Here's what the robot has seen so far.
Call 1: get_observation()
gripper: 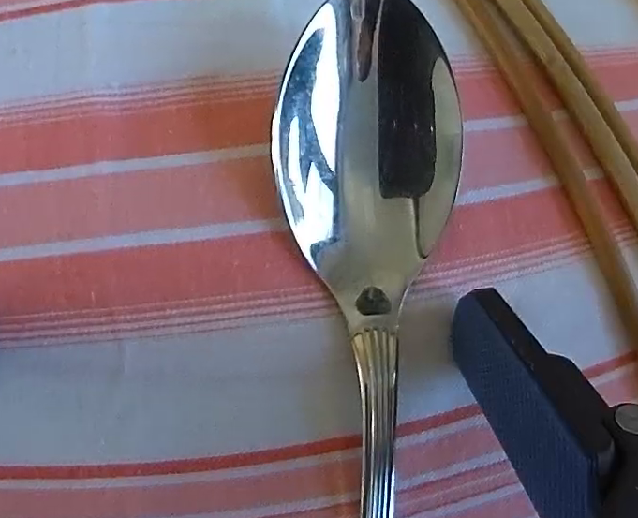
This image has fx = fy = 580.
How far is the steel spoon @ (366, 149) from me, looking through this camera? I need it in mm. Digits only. 111
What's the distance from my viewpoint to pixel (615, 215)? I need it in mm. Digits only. 134
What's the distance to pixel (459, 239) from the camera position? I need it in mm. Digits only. 126
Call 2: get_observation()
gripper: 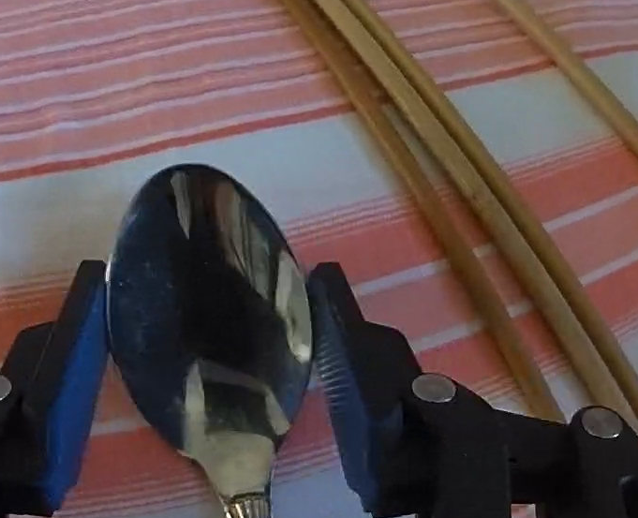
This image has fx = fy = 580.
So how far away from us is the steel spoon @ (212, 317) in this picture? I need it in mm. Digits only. 103
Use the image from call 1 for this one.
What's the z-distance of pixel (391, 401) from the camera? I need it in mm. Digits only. 114
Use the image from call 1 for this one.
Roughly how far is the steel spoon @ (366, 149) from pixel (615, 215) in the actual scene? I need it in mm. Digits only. 72
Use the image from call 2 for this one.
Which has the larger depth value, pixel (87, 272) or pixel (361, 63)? pixel (361, 63)
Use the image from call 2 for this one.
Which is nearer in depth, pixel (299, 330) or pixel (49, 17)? pixel (299, 330)
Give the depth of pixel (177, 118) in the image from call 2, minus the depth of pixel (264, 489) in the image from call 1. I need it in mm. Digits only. 31
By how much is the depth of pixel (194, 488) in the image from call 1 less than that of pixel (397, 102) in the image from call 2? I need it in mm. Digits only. 43
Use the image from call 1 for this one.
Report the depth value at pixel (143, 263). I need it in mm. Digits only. 114
